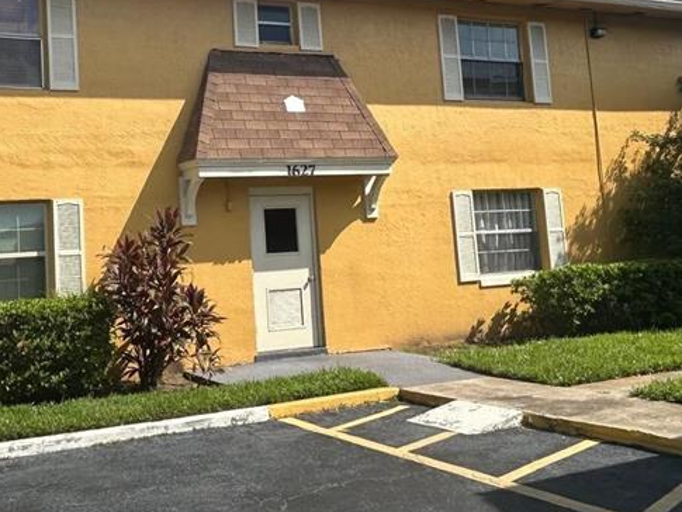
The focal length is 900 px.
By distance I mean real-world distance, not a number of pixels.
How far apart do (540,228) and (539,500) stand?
27.4ft

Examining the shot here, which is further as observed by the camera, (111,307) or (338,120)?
(338,120)

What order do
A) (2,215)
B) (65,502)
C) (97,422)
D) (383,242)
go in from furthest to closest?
(383,242), (2,215), (97,422), (65,502)

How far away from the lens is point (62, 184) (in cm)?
1014

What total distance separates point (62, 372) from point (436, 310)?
18.2 ft

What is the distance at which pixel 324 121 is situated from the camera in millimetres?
11512

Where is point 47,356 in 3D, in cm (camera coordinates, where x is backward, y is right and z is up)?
(-903, -299, -102)

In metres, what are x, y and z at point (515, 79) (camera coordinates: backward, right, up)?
(-14.06, 2.69, 2.75)

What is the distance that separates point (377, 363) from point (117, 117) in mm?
4291

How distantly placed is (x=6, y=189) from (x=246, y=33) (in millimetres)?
3776

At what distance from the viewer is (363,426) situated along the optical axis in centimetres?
831

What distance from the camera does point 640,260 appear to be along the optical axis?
1419 centimetres

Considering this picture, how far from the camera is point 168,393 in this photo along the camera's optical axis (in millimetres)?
9245

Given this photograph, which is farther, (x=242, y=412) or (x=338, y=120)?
(x=338, y=120)

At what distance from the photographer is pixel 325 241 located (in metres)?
11.9

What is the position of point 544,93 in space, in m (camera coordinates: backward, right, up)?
(-14.09, 3.14, 2.53)

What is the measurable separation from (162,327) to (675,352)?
5.77 meters

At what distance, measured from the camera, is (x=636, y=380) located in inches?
379

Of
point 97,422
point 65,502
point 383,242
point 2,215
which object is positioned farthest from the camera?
point 383,242

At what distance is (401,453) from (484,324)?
6.17 meters

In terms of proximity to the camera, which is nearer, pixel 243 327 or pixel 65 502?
pixel 65 502

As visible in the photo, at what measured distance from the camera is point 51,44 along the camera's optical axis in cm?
1016

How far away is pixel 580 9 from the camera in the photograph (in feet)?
47.4
